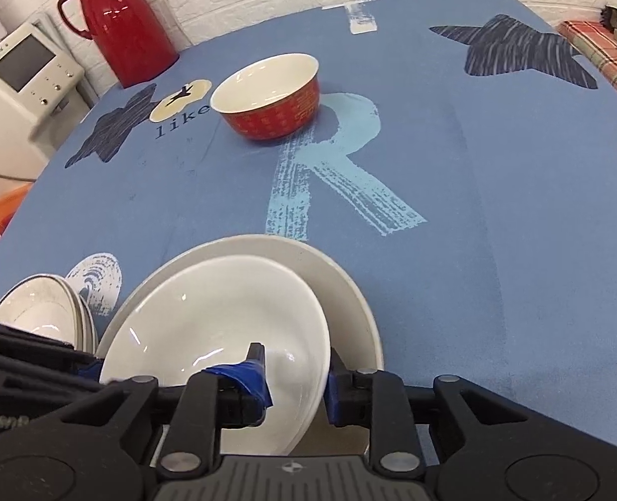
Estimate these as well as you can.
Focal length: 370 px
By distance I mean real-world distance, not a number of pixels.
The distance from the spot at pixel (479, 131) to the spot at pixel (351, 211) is 0.134 metres.
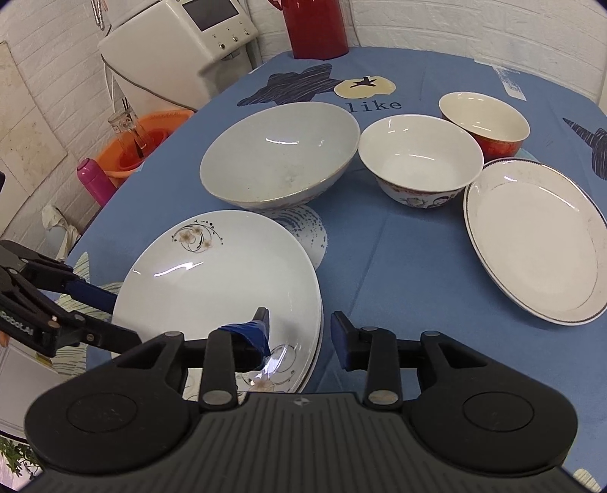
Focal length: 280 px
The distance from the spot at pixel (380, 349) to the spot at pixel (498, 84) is 0.568 metres.
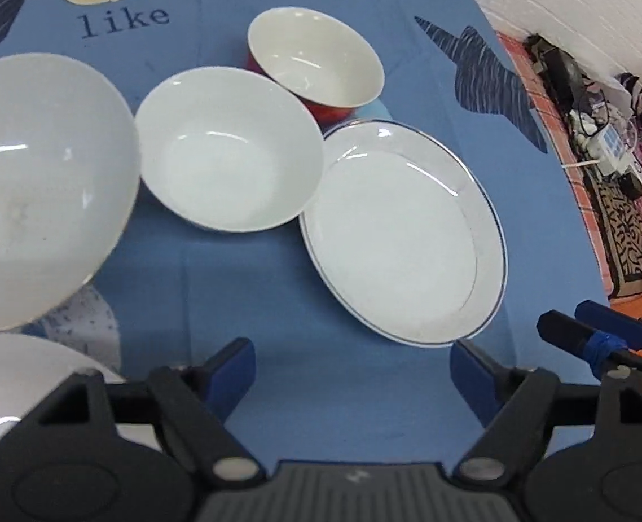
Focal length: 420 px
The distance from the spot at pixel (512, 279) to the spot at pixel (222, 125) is 0.272 metres.
